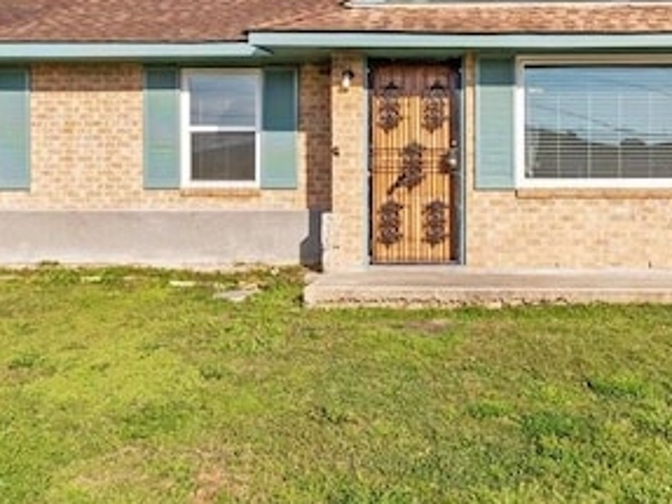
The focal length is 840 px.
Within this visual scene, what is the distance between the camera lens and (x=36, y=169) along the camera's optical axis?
11611mm

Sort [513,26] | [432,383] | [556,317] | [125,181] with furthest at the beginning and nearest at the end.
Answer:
[125,181], [513,26], [556,317], [432,383]

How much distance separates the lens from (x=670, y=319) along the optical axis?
23.6 feet

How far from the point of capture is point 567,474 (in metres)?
3.82

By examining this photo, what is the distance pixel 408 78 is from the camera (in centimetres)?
971

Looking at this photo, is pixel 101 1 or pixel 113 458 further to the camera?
pixel 101 1

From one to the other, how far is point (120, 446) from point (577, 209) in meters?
6.24

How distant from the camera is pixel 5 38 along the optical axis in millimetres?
11053

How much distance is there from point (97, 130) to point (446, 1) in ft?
16.0

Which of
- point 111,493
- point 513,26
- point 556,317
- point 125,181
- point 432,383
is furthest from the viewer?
point 125,181

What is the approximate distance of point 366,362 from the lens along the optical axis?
616 cm

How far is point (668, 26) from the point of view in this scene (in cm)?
847

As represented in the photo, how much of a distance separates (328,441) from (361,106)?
5.81 meters

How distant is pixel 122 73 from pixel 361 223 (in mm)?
3950

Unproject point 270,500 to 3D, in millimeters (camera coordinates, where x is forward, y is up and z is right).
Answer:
(3754, -1061, -265)

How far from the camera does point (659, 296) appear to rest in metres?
8.03

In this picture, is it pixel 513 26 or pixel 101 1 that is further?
pixel 101 1

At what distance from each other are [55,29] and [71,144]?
4.94ft

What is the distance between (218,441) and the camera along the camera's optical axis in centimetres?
458

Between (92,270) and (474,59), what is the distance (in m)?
5.44

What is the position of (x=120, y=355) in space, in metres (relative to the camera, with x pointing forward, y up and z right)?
(6.63, -0.76, -1.57)

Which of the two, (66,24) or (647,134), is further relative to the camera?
(66,24)

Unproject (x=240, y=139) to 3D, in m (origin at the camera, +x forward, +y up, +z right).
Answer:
(11.15, 1.47, -1.21)
